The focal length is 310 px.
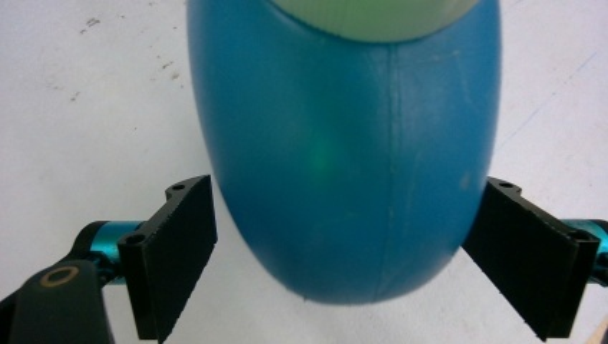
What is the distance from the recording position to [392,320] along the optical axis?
0.194 metres

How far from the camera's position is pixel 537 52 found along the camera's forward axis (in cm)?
24.5

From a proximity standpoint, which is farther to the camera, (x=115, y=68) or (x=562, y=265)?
(x=115, y=68)

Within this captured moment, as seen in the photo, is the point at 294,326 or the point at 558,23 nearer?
the point at 294,326

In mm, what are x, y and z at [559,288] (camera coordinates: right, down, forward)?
(55, 25, 67)

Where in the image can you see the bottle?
[344,144]

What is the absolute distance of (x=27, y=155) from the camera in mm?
201

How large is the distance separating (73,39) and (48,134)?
0.235 feet

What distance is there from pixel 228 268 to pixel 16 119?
0.173 meters

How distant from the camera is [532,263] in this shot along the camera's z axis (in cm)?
7.4

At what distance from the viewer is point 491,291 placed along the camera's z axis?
0.202 meters

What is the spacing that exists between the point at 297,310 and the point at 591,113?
26.2 cm

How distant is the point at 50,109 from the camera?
209 mm

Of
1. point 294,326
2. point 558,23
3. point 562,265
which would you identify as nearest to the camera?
point 562,265

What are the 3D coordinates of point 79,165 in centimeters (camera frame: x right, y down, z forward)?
(-14.6, -0.4, 20.2)

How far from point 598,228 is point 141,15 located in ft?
0.912

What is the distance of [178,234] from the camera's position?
0.079m

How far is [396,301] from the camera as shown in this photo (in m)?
0.197
